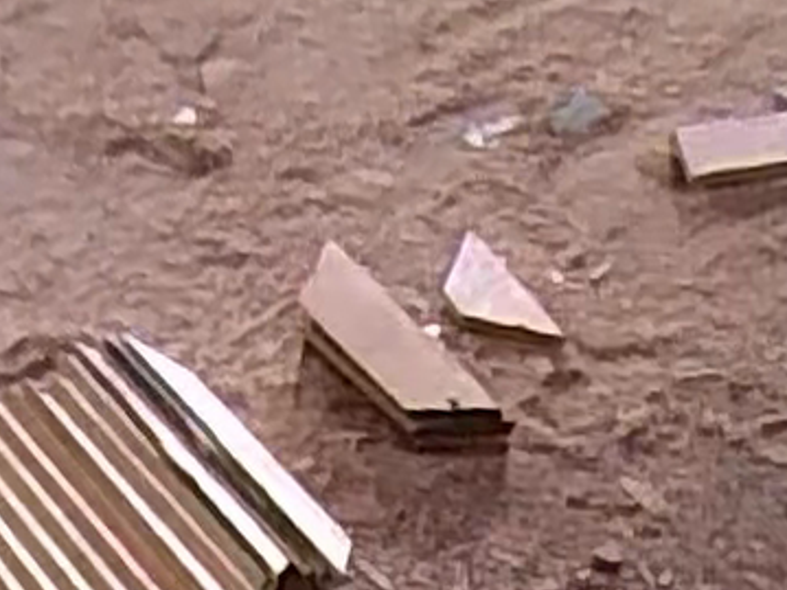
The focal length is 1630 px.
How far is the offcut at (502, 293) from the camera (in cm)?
83.0
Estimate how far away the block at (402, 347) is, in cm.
78.4
